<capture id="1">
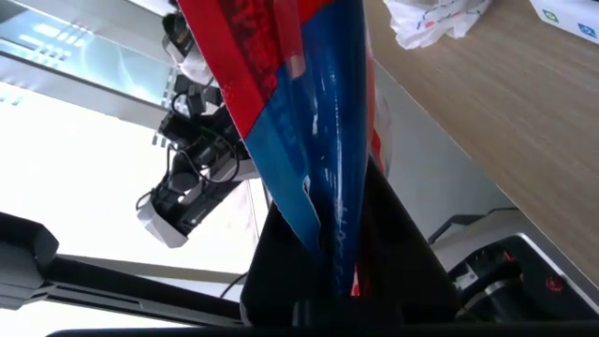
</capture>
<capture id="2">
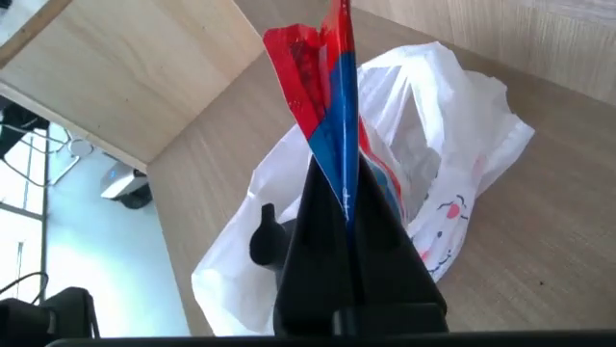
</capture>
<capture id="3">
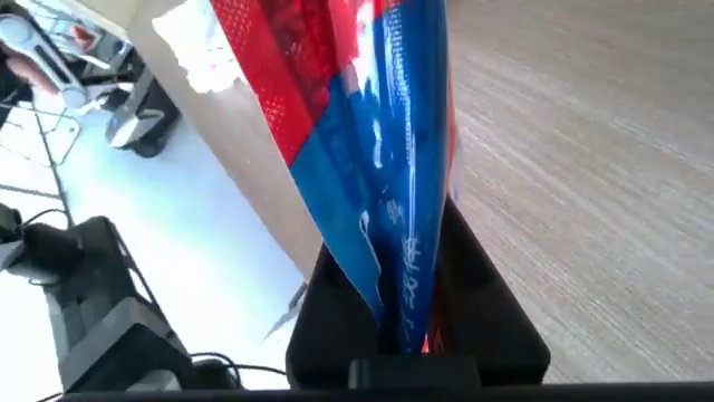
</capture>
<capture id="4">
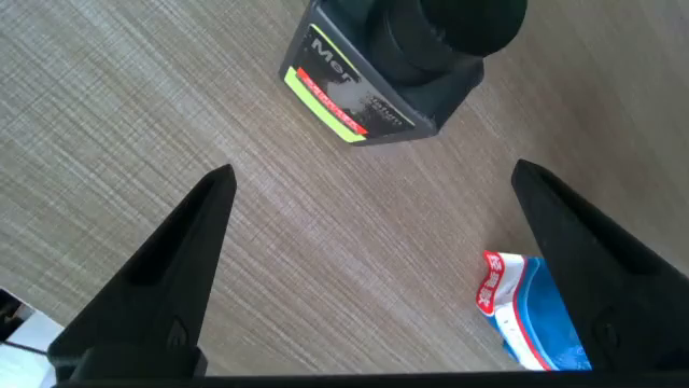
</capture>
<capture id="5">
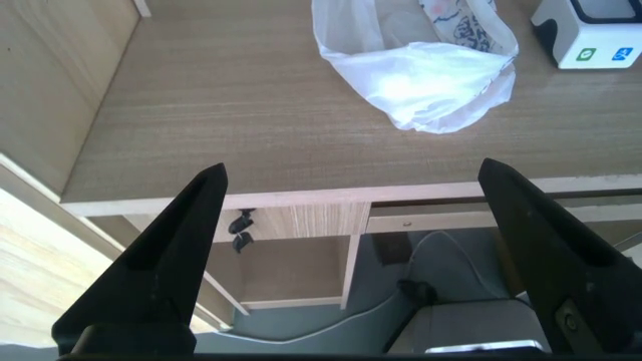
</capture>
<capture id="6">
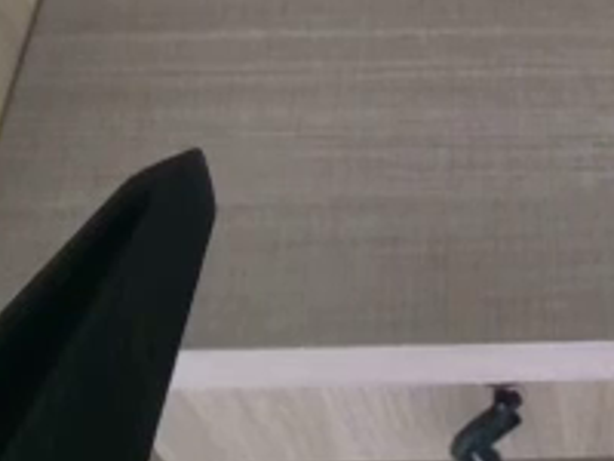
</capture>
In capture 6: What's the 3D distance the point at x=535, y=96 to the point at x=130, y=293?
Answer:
About 256 millimeters
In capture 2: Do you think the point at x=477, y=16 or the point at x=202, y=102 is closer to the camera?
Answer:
The point at x=477, y=16
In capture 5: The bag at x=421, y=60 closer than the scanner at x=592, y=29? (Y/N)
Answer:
Y
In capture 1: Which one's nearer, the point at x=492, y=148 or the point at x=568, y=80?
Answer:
The point at x=568, y=80
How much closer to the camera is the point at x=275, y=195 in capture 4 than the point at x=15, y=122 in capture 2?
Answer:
1765 millimeters
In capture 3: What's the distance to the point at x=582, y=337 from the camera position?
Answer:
About 227 millimeters
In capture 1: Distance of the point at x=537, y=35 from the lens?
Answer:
About 348 millimeters
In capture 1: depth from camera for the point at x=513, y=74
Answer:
About 360 millimeters
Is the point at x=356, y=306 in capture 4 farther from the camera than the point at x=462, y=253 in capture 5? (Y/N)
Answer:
N
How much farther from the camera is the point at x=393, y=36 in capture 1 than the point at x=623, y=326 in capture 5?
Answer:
503 millimeters
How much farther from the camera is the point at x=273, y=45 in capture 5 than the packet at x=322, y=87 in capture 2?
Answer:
357 millimeters
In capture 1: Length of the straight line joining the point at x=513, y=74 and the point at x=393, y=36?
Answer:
About 262 millimeters
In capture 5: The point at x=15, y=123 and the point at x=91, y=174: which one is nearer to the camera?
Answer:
The point at x=15, y=123
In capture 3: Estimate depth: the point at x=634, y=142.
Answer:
About 235 millimeters
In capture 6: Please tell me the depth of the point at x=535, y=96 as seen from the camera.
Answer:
About 342 millimeters
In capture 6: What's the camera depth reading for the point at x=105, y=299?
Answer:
About 105 millimeters
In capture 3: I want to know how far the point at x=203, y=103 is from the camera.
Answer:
About 516 millimeters
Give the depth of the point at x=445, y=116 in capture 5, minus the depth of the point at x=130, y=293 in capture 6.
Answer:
226 millimeters
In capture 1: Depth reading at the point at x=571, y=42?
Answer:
About 318 millimeters
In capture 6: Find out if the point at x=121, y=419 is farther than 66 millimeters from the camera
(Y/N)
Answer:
Y
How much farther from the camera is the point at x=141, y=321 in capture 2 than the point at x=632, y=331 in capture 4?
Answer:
1254 millimeters
